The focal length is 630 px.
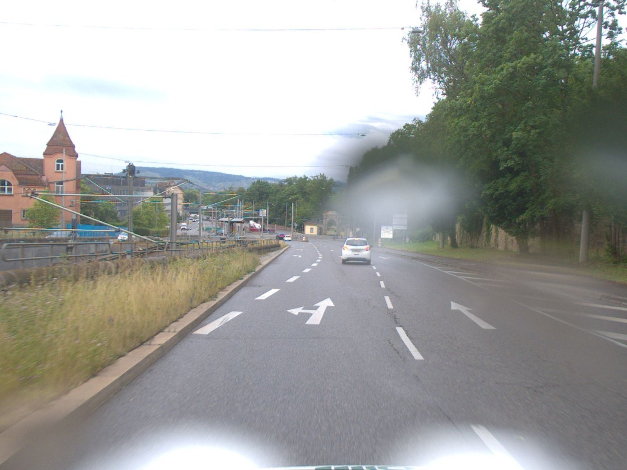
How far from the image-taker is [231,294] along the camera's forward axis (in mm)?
16052

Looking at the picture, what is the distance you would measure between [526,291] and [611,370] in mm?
12038

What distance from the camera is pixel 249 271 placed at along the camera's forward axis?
2400cm

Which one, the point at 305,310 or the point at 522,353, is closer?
the point at 522,353

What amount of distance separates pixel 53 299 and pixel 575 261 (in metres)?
27.1

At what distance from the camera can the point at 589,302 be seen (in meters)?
16.1

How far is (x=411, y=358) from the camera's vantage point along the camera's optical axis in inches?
322

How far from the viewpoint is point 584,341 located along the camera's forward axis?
984cm

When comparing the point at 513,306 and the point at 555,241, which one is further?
the point at 555,241

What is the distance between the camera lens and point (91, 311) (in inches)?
304

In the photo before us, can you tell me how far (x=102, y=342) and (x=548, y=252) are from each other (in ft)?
121

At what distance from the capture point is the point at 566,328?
36.6 feet

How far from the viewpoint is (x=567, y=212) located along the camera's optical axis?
119 feet

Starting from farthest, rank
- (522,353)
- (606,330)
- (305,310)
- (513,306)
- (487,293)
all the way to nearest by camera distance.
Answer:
(487,293) → (513,306) → (305,310) → (606,330) → (522,353)

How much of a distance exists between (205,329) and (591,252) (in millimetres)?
28475

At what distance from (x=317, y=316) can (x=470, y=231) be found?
143 feet

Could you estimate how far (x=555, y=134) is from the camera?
95.7 feet

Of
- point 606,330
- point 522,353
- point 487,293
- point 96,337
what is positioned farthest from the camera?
point 487,293

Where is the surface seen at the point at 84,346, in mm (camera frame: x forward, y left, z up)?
(6569, 2343, -1092)

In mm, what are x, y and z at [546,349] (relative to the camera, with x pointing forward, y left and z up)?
(9055, -3365, -1576)

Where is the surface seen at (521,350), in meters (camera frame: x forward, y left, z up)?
(8.88, -2.95, -1.56)

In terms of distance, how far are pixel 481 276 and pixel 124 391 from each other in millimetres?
22647

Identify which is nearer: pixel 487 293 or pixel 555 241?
pixel 487 293
